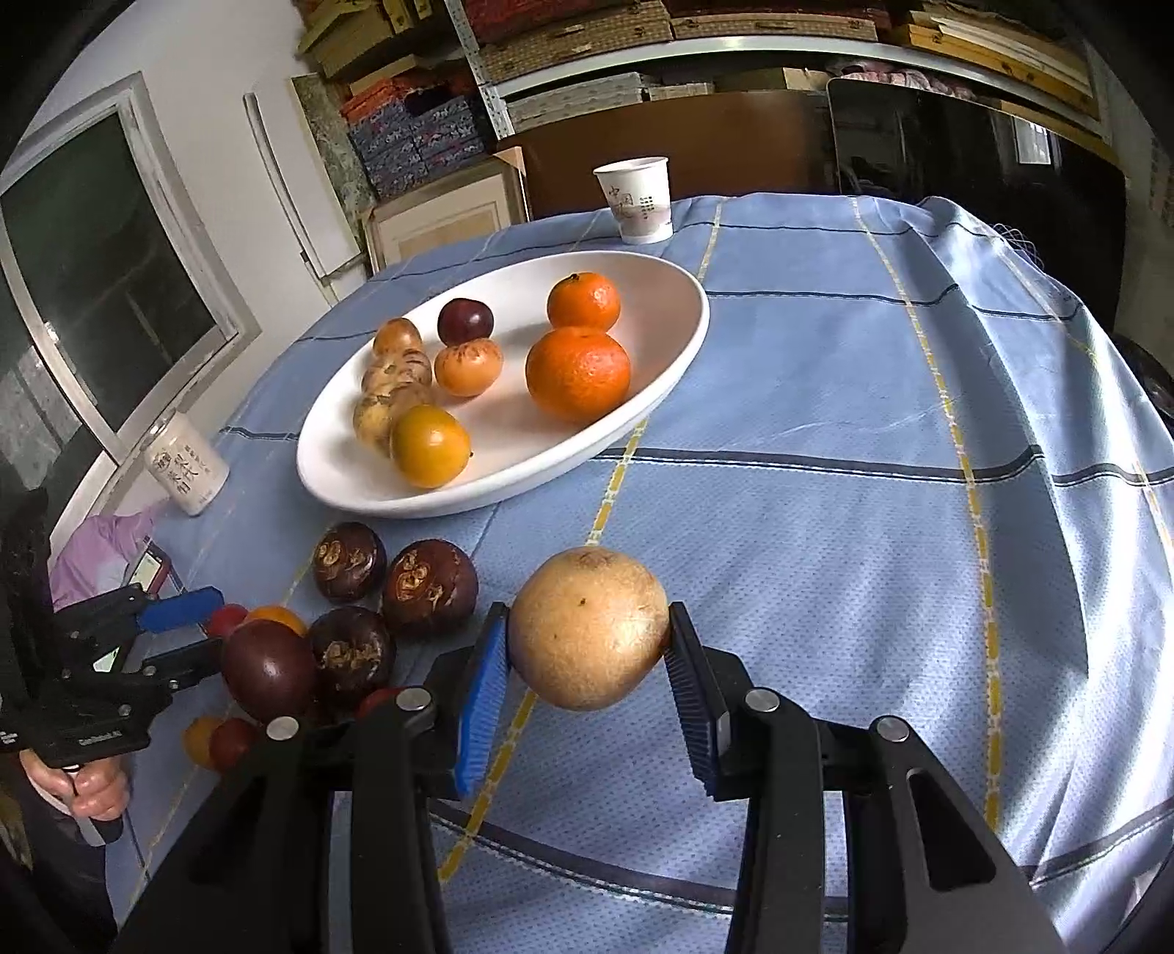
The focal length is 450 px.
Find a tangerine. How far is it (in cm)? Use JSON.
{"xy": [577, 369], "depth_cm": 18.4}
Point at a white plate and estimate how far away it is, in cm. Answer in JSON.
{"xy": [674, 319], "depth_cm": 23.5}
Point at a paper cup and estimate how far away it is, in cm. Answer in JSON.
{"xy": [633, 187], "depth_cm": 34.5}
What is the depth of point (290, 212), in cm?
102.2
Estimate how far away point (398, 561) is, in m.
0.170
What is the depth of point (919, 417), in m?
0.172
